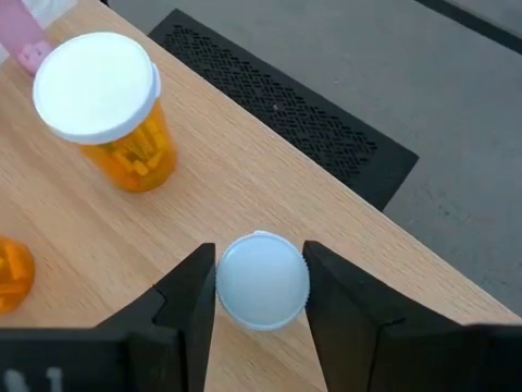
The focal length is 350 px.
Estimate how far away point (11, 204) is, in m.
0.18
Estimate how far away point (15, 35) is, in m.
0.19
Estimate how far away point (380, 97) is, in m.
1.00
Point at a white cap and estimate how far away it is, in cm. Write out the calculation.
Position in the image: (263, 279)
Endpoints: (241, 237), (284, 325)
Apparent size = sqrt((284 - 241)^2 + (325 - 237)^2) = 98 px
True size: about 2.6 cm
Distance = focal length * true size / apparent size = 350 * 2.6 / 98 = 9.3 cm
